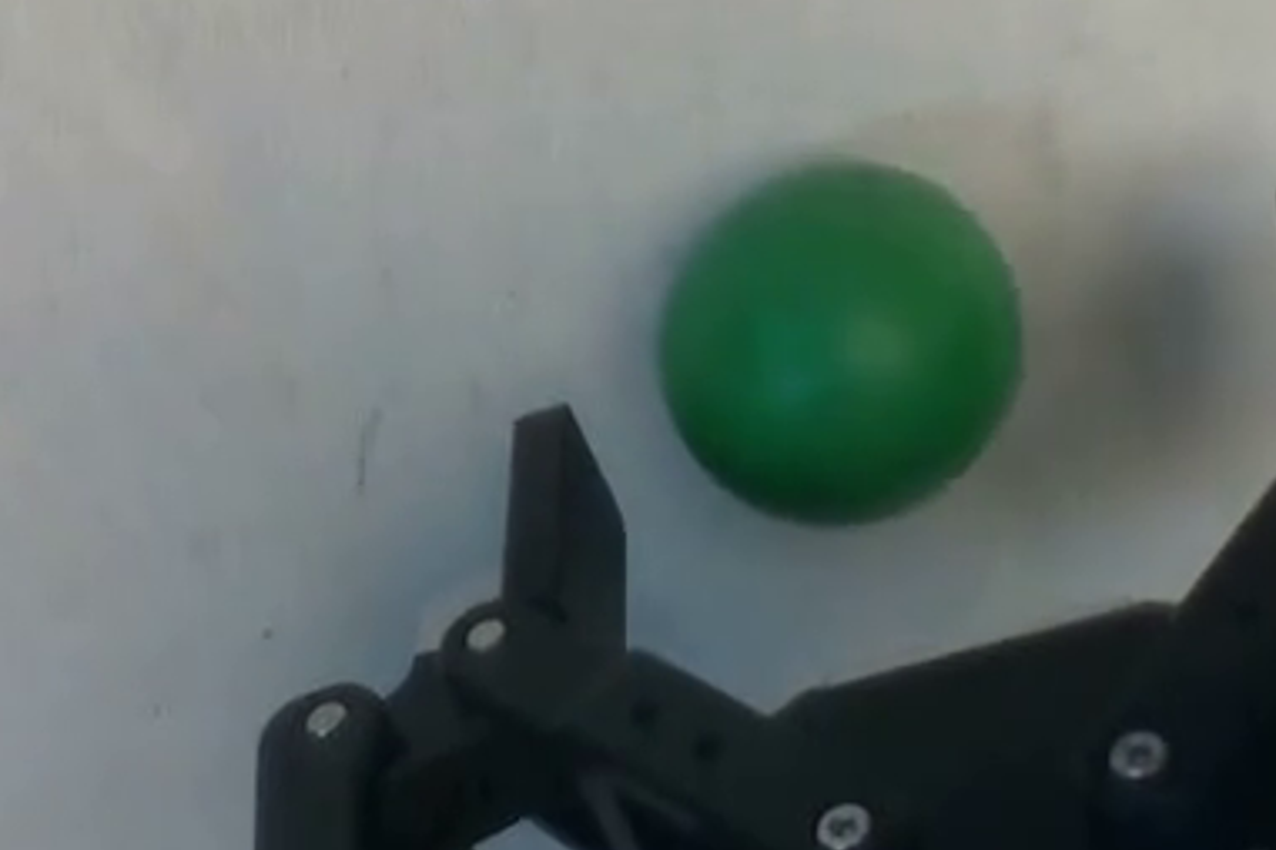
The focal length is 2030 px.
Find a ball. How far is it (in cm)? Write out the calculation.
Position in the image: (838, 336)
Edges: (661, 341), (1019, 341)
Size in pixels = 1019 - 661 = 358 px
True size ≈ 4.2 cm
Distance from the camera = focal length * true size / size in pixels = 2030 * 4.2 / 358 = 23.8 cm
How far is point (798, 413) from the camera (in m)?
0.232
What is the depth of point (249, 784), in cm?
31.3
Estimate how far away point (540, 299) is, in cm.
26.4
